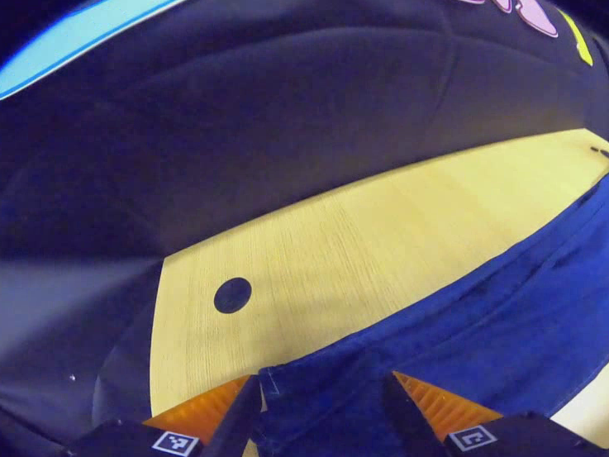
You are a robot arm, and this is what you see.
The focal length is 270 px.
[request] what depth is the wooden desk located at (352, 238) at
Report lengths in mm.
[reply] 327 millimeters
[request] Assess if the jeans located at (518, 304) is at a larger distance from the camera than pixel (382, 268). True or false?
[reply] false
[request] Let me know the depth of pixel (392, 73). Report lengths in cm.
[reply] 22.8 centimeters
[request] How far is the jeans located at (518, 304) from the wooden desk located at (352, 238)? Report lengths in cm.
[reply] 21.5 centimeters
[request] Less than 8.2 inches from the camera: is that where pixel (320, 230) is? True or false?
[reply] false
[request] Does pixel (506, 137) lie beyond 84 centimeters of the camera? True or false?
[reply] false
